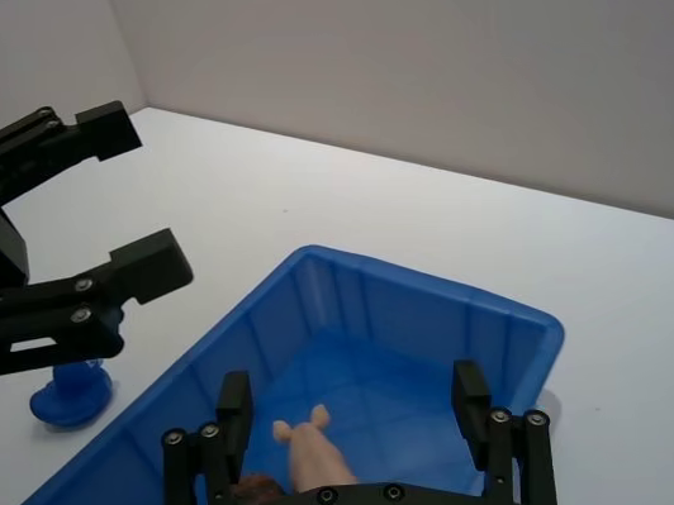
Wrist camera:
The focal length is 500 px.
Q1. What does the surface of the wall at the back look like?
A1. The wall looks plain and smooth, with no obvious pattern.

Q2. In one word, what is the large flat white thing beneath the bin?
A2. Table

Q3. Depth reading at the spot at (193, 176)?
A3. 24.2 in.

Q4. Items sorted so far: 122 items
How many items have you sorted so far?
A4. I have sorted 122 items so far.

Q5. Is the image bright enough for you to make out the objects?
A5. Yes, it's adequately lit.

